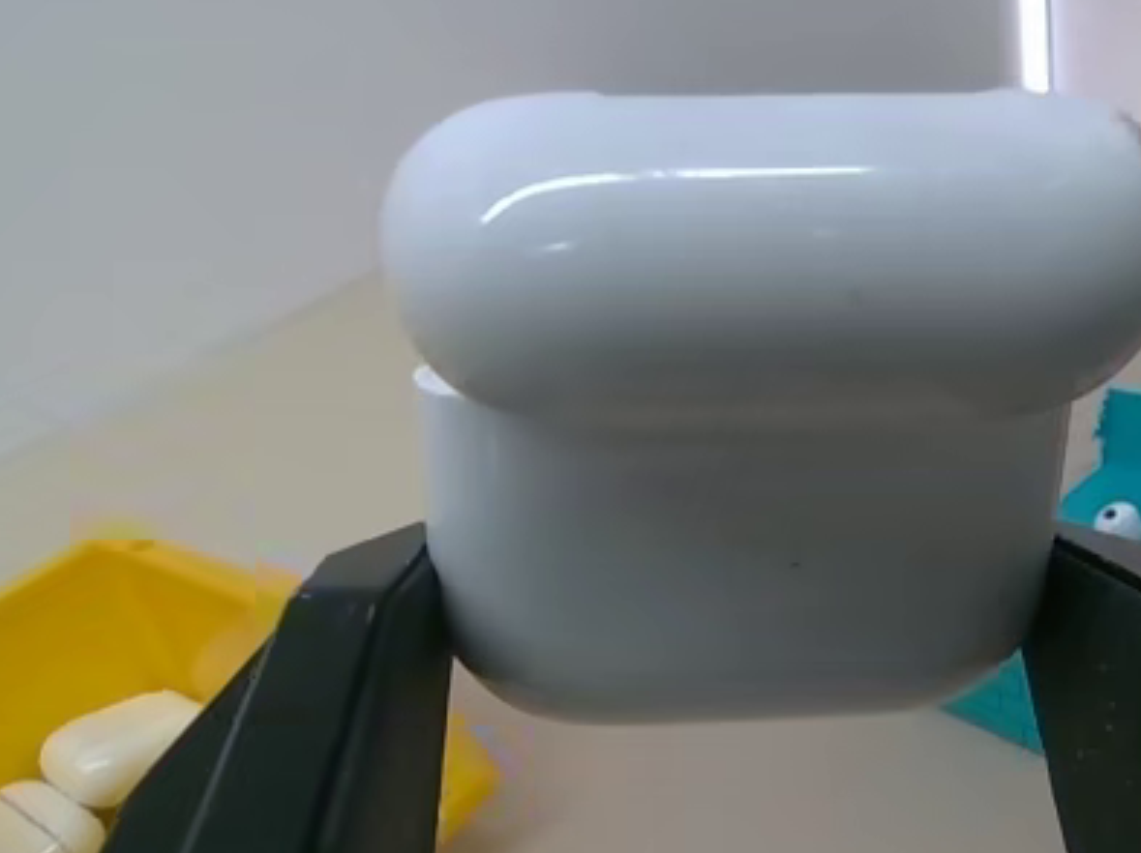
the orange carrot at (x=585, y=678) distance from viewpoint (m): No orange carrot in view.
